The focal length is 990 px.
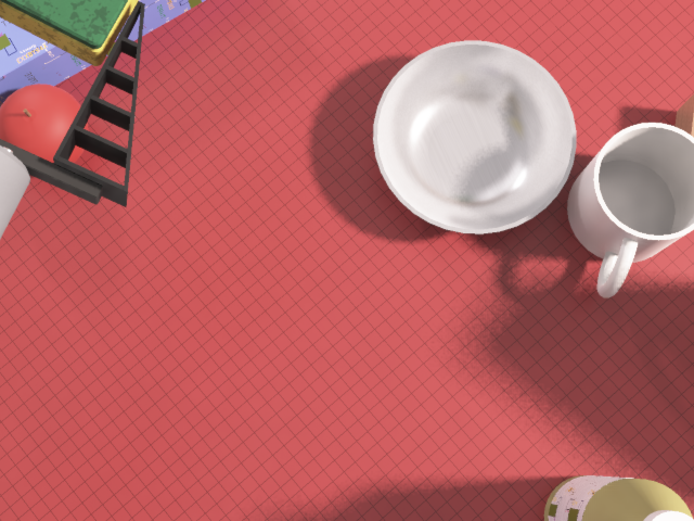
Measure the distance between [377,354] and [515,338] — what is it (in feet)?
0.327

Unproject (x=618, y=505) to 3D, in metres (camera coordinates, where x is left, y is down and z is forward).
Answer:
(-0.151, 0.136, 0.555)

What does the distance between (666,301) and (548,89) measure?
6.87 inches

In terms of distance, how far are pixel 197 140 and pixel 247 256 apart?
0.321ft

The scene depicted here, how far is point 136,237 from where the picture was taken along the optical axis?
0.728 m

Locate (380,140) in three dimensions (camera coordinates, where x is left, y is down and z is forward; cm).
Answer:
(-2.4, -8.6, 70.6)

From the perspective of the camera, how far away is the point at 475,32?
0.761 meters

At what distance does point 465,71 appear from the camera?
2.407 feet

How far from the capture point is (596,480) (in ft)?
2.049

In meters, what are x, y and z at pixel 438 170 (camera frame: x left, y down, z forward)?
(-0.068, -0.066, 0.735)

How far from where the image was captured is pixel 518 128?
73.9 cm

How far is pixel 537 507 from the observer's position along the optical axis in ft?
2.270

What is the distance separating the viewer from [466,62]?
72.9cm

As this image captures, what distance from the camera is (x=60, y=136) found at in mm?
688

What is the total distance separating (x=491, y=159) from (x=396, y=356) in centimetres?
16.3

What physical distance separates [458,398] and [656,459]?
14.3cm

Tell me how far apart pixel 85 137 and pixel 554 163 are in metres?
0.404

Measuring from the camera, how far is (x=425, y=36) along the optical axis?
76.0 cm
